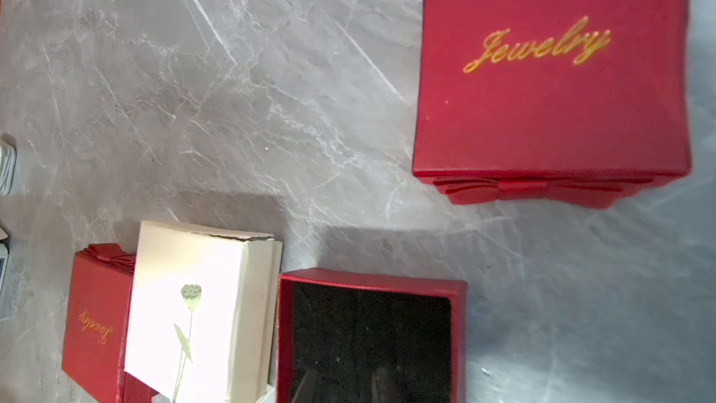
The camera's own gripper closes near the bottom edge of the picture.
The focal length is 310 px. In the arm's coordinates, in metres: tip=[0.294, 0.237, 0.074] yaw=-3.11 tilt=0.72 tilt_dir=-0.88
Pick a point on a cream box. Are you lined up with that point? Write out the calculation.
Cream box: pixel (205, 272)
Going straight down, the gripper lands at: (392, 346)
Offset right in the picture ≈ -0.096 m
Offset up in the picture ≈ 0.025 m
Picture right, in the arm's axes = (cos(yaw), sin(yaw)) = (cos(-3.11), sin(-3.11)) = (-1.000, -0.032)
Picture up, in the arm's axes = (-sin(yaw), cos(yaw)) = (0.032, -1.000)
Move = offset right × picture right + offset up × picture up = -0.096 × (-1.000, -0.032) + 0.025 × (0.032, -1.000) = (0.097, -0.022) m
New position = tip + move = (0.294, 0.237) + (0.097, -0.022) = (0.391, 0.215) m
Length of the move = √(0.097² + (-0.022)²) = 0.099 m
Lined up (within 0.02 m)? 0.099 ≥ 0.02, so no
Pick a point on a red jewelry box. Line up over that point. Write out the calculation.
Red jewelry box: pixel (95, 337)
Going straight down, the gripper lands at: (392, 346)
Offset right in the picture ≈ -0.208 m
Offset up in the picture ≈ -0.022 m, after correcting for the viewing angle (in raw pixels, the point is above the landing spot)
Picture right, in the arm's axes = (cos(yaw), sin(yaw)) = (cos(-3.11), sin(-3.11)) = (-1.000, -0.032)
Picture up, in the arm's axes = (-sin(yaw), cos(yaw)) = (0.032, -1.000)
Move = offset right × picture right + offset up × picture up = -0.208 × (-1.000, -0.032) + (-0.022) × (0.032, -1.000) = (0.207, 0.029) m
New position = tip + move = (0.294, 0.237) + (0.207, 0.029) = (0.501, 0.266) m
Length of the move = √(0.207² + 0.029²) = 0.209 m
Already lined up (within 0.02 m)? 0.209 ≥ 0.02, so no
